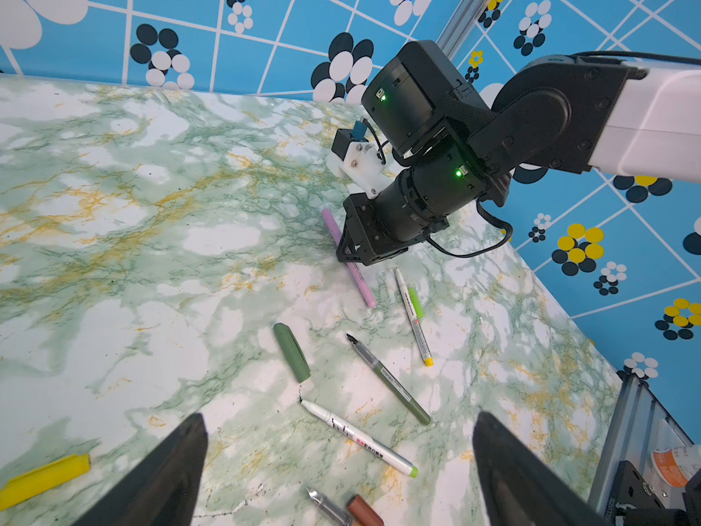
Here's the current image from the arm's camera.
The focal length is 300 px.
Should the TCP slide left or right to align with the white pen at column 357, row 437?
Right
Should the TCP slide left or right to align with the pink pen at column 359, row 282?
Right
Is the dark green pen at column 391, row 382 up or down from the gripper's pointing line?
Down
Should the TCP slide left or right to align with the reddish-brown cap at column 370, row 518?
Right
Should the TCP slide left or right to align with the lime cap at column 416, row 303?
Right
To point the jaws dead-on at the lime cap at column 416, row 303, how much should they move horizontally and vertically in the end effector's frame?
Right 10.7 cm, down 15.2 cm
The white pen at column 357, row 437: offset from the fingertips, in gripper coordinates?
Right 1.9 cm, down 18.2 cm, forward 11.9 cm
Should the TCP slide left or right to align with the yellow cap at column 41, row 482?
Left
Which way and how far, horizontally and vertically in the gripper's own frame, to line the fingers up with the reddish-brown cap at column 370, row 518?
Right 2.7 cm, down 20.7 cm
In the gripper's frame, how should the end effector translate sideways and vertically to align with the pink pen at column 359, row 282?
Right 3.0 cm, down 11.5 cm
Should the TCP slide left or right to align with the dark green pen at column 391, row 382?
Right
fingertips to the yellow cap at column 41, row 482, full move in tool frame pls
Left 18.0 cm, down 11.3 cm, forward 4.9 cm
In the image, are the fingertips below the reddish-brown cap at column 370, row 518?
No
